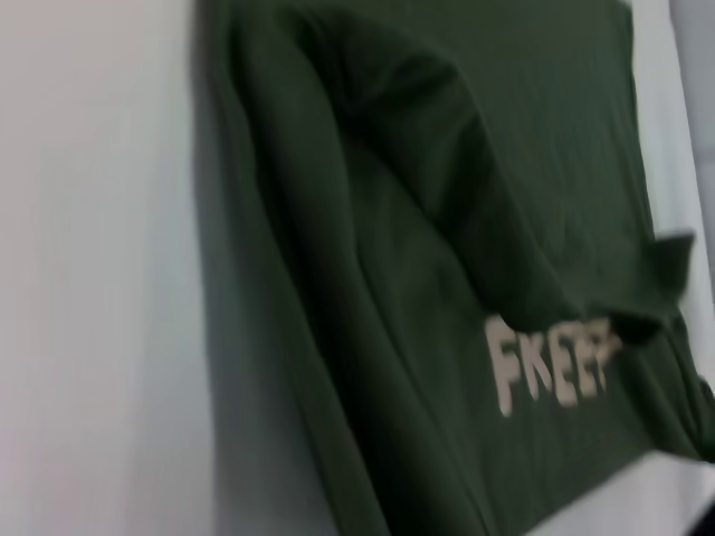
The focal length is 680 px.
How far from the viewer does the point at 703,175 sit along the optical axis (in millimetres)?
866

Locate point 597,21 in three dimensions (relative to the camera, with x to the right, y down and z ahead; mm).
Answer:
(203, -207, 567)

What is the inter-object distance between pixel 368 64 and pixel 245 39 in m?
0.064

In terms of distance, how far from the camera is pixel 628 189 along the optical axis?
0.587 m

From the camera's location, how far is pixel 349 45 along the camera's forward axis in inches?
10.85

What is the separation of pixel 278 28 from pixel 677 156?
0.664 m

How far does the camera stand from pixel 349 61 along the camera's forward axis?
0.910 feet

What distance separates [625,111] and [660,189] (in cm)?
12.0

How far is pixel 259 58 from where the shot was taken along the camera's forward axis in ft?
0.769

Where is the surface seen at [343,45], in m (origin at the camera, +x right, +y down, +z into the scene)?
(-0.003, -0.091, 0.275)

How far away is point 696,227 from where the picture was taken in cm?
82.2

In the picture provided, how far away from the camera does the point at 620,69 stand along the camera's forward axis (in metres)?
0.607

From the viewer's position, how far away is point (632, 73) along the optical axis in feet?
2.122

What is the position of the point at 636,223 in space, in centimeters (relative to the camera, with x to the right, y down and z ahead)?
(24.7, -4.2, 59.3)

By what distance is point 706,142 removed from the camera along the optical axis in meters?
0.864
